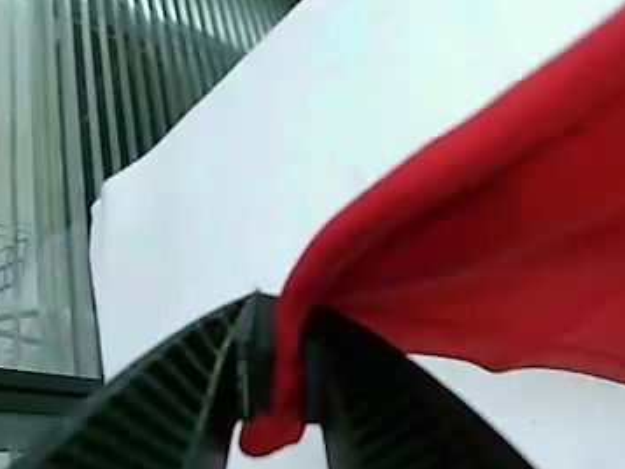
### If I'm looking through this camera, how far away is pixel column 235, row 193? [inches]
23 inches.

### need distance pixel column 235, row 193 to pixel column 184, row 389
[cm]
49 centimetres.

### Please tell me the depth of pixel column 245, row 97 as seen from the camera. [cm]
61 centimetres.

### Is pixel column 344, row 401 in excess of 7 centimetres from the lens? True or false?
True.

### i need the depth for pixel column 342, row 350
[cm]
12 centimetres.

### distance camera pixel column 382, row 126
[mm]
496 millimetres.

